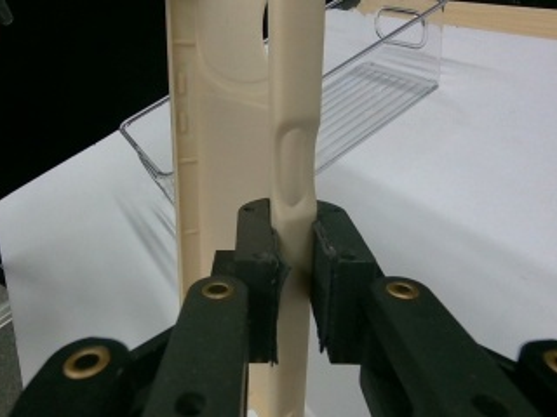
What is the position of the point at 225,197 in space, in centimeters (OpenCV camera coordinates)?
(-1.8, -0.4, 12.5)

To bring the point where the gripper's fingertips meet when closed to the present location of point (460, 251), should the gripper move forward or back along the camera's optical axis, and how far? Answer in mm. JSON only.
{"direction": "forward", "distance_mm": 112}

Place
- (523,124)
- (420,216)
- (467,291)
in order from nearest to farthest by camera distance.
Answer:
(467,291) → (420,216) → (523,124)

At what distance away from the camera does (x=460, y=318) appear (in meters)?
0.20

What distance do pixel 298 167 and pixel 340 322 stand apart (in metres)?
0.03

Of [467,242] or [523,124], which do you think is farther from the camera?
[523,124]

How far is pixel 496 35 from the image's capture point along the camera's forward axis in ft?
1.23

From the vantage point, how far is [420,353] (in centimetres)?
5.5

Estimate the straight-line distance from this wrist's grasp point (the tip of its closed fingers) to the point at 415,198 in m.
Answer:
0.17

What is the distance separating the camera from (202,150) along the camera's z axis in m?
0.13

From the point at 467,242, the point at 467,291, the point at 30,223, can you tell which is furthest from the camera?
the point at 30,223

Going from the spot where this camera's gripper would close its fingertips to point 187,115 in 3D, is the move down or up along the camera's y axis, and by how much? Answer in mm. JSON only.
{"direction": "up", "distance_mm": 38}

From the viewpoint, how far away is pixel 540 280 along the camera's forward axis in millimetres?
202

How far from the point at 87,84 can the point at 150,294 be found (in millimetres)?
622

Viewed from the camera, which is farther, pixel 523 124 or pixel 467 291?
pixel 523 124

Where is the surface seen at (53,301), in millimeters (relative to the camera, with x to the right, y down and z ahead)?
(-171, 70, 276)

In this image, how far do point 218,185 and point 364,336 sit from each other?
0.231ft

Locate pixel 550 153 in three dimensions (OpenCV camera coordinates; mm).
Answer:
(179, -36, 258)

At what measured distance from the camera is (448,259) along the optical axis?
0.732 ft

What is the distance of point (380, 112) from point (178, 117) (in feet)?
0.80

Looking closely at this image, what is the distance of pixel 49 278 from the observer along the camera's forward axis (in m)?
0.29

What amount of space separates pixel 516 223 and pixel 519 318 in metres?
0.06

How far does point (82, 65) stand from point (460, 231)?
73.3 centimetres

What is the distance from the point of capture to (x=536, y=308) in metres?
0.19

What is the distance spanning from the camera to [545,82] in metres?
0.31

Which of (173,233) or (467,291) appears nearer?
(467,291)

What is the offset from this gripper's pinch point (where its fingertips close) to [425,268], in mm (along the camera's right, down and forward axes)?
(82, 28, 110)
